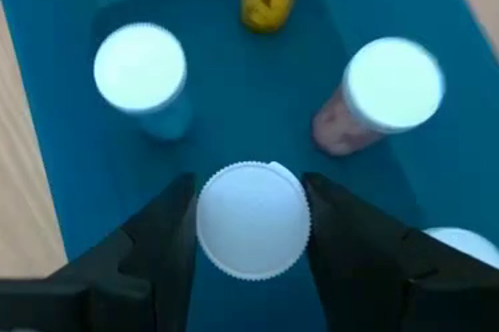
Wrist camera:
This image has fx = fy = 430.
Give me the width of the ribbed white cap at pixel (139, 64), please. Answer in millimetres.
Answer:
approx. 26 millimetres
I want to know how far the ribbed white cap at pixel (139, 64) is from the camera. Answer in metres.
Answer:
approx. 0.123 metres
